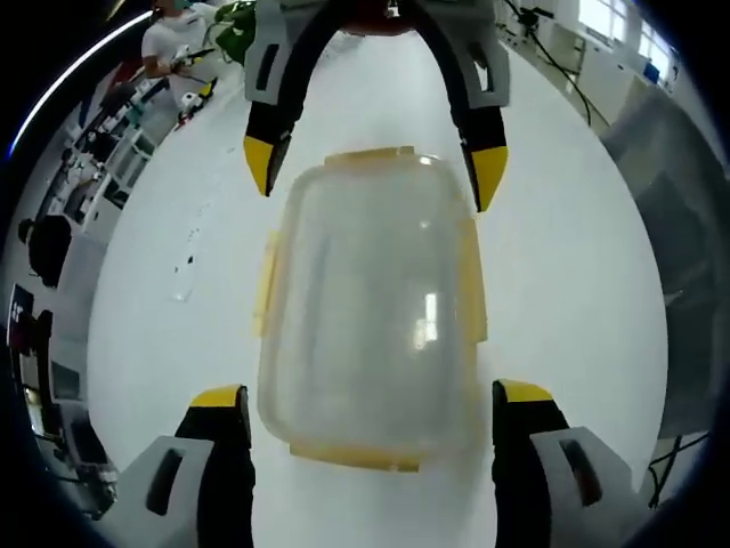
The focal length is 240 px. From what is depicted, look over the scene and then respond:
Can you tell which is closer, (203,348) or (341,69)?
(203,348)

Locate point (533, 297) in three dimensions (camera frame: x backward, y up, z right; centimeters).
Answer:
(-16.0, -1.9, 12.8)

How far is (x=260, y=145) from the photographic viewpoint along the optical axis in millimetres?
120

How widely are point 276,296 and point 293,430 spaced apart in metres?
0.117

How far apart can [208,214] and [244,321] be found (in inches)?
7.11

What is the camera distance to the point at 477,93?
83 millimetres

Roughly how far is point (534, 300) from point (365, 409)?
0.503ft

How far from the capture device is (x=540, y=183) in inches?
7.59

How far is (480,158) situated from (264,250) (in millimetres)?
205

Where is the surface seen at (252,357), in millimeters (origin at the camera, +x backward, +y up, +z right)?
(-186, -74, -104)

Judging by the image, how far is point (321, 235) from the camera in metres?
0.216

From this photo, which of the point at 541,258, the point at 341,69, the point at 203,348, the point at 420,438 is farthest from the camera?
the point at 341,69

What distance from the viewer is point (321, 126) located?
286 mm

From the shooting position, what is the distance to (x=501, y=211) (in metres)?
0.190

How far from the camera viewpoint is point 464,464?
0.412 feet

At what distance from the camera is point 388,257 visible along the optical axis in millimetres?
195
